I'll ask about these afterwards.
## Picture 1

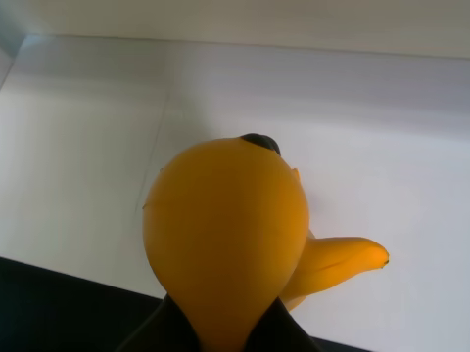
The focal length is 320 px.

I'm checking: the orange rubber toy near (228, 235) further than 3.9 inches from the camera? no
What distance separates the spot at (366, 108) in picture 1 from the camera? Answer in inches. about 8.9 inches
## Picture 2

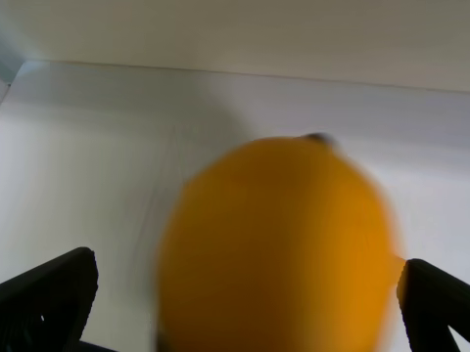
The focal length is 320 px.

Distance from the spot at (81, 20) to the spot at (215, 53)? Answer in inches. about 3.8 inches
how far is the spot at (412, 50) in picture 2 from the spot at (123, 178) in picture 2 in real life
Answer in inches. about 7.8 inches
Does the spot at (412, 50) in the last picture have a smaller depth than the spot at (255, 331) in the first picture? no
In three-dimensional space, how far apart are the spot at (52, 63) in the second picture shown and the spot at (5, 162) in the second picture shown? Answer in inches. about 3.7 inches
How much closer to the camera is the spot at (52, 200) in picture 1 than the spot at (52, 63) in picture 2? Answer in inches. 1.9 inches
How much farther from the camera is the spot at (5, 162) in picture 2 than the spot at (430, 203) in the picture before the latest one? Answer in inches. 1.5 inches
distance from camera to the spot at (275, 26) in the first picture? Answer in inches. about 9.1 inches
